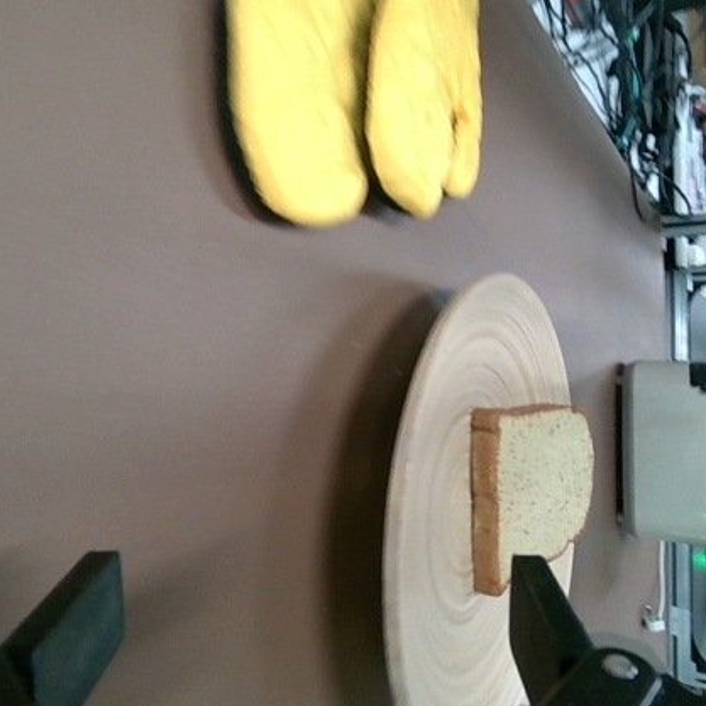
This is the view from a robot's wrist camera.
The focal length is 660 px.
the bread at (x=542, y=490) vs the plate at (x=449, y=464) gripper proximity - The plate
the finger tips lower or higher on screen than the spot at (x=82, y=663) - Higher
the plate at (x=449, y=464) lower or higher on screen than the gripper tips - Higher
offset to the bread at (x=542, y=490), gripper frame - 12.3 cm to the right; 6.6 cm down; 23.9 cm forward
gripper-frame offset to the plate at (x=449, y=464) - 5.8 cm to the right; 3.4 cm down; 19.2 cm forward
